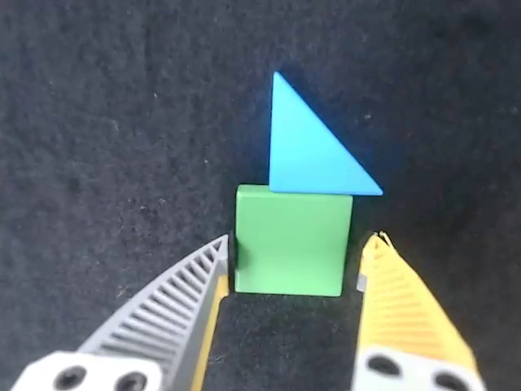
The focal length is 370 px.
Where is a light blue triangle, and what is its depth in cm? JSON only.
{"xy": [306, 146], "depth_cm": 10.8}
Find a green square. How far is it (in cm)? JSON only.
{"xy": [292, 238], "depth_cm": 11.7}
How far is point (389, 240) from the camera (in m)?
0.122
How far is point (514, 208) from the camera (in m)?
0.118
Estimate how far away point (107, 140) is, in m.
0.114
